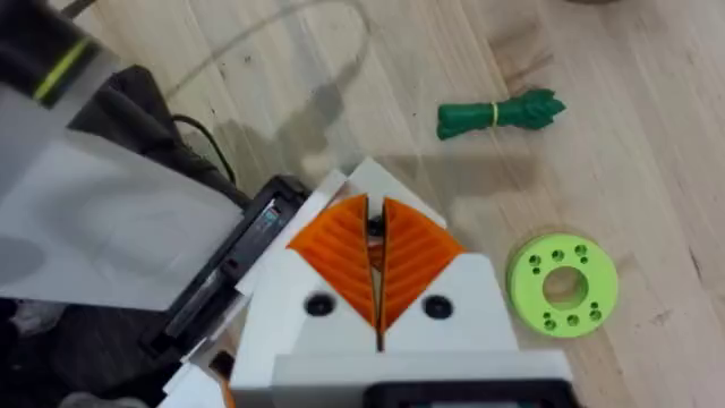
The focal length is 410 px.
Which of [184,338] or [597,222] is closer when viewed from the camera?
[184,338]

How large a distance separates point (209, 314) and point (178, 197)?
67mm

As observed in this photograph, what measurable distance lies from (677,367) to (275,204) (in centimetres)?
39.3

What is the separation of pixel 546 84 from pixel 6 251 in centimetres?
36.7

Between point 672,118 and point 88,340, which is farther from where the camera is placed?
point 88,340

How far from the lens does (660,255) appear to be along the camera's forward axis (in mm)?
360

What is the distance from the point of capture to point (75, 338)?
1.430 metres

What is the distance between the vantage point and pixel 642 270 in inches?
14.25

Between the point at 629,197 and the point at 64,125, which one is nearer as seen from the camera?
the point at 64,125

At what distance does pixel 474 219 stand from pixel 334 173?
0.211m

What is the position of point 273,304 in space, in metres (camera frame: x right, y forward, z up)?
(-0.031, 0.138, -0.035)

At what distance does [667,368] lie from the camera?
0.367 meters

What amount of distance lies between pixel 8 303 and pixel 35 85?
1.590 m

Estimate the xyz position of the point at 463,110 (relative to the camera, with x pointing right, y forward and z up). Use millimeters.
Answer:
(79, 339, 72)

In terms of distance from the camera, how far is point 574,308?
350mm

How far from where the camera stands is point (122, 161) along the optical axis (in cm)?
13.7

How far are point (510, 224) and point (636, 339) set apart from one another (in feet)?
0.496

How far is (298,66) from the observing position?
37.0 centimetres

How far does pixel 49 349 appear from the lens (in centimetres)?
144.1

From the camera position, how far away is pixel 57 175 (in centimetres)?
11.9

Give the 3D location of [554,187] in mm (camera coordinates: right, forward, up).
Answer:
(163, 362, 9)

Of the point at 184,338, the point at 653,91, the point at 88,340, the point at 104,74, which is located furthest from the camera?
the point at 88,340

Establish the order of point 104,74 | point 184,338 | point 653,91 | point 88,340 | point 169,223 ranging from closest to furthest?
point 104,74 < point 169,223 < point 184,338 < point 653,91 < point 88,340
